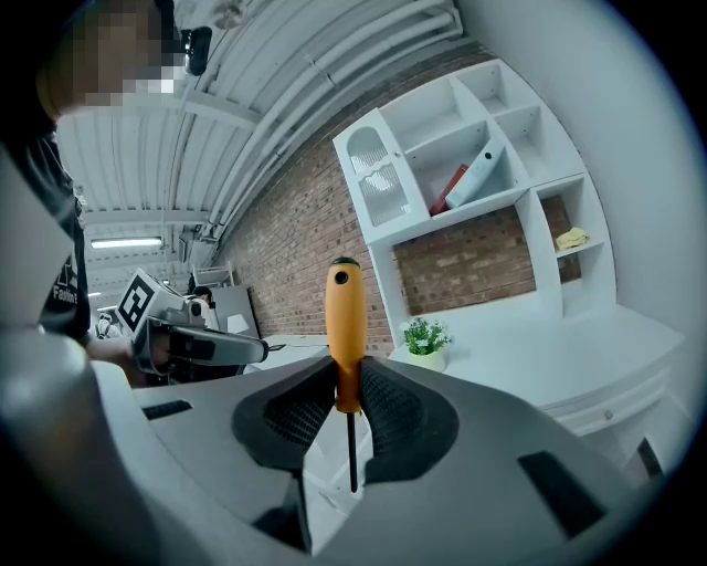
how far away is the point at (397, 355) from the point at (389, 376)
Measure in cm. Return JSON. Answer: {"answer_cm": 68.4}
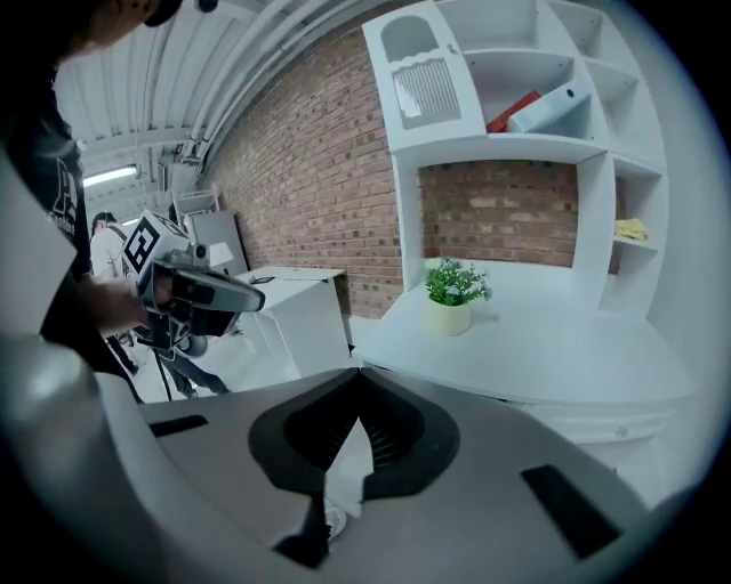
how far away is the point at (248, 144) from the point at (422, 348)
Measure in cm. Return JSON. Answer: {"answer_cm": 224.0}
